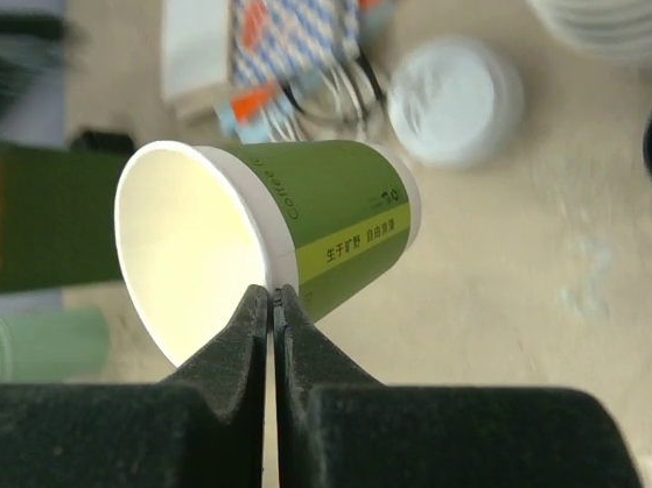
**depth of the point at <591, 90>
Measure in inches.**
14.2 in

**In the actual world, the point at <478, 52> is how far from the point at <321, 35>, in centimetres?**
14.3 cm

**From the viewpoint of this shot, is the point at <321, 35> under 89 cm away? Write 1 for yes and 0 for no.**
1

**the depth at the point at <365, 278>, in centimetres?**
18.8 cm

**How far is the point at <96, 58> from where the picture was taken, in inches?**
29.1 in

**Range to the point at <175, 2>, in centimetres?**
59.0 cm

